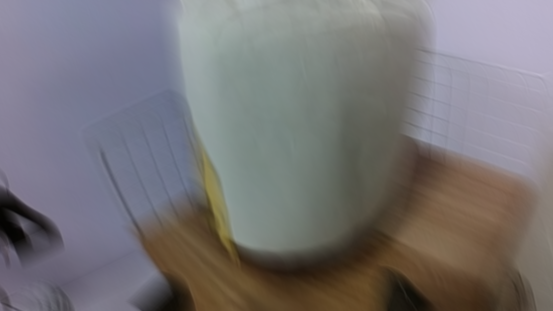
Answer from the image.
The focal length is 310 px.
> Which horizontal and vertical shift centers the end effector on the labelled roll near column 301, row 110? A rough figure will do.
1 cm to the right and 5 cm up should do it.
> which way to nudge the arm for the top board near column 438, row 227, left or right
Looks like right.
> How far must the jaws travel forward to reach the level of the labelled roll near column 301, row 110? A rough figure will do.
That'd be 3 cm.
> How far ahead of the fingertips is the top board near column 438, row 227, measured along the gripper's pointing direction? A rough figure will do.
5 cm or so.
